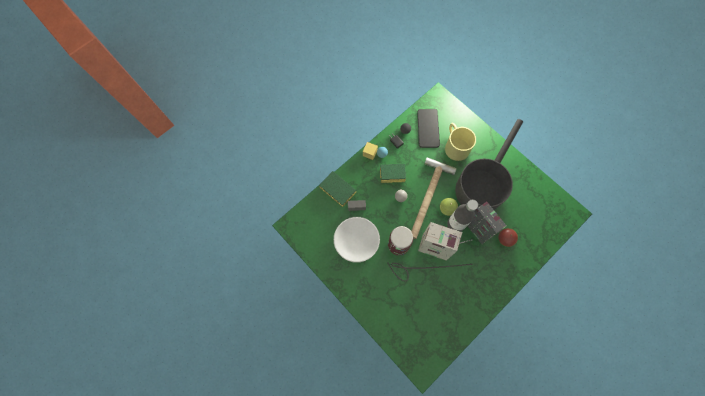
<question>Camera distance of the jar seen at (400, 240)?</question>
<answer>4.2 ft</answer>
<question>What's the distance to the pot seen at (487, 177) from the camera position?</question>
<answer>4.8 ft</answer>
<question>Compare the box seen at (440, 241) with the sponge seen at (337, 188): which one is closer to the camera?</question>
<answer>The box</answer>
